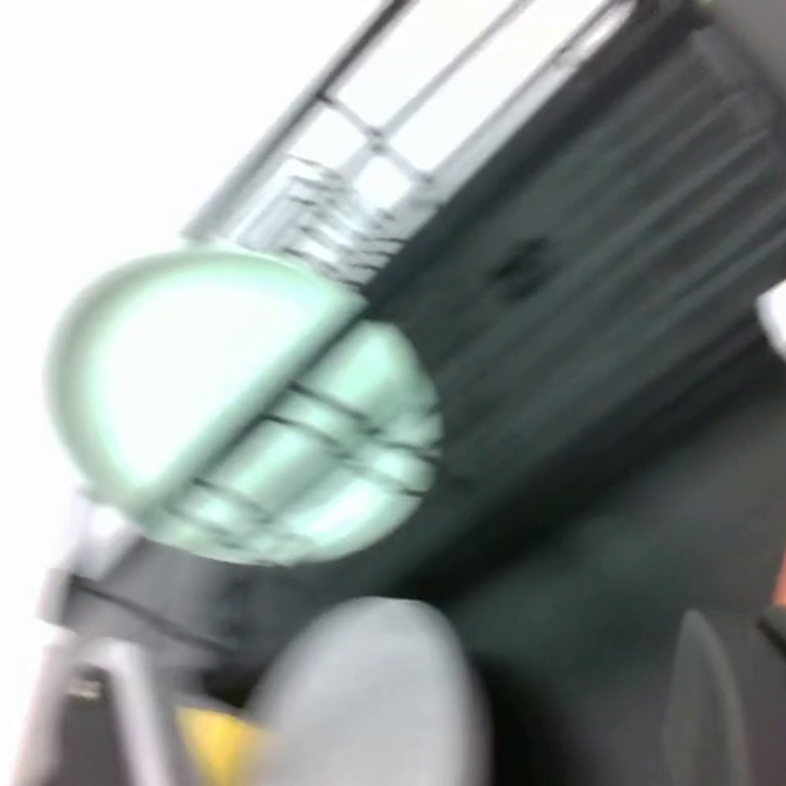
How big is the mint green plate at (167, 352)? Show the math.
Physical span ≈ 19.7 cm
Edge pixels: (48, 375), (438, 440)
Span in the image = √((438 - 48)² + (440 - 375)²) = 395 px
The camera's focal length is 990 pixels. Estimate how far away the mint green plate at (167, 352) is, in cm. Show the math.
Depth = focal length · physical span / span in the image = 990 · 19.7 / 395 = 49.4 cm
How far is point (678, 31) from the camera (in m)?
0.318
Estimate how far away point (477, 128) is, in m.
0.658
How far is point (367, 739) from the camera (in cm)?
46.4
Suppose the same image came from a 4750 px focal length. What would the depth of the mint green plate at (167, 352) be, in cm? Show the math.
Depth = focal length · physical span / span in the image = 4750 · 19.7 / 395 = 236.9 cm
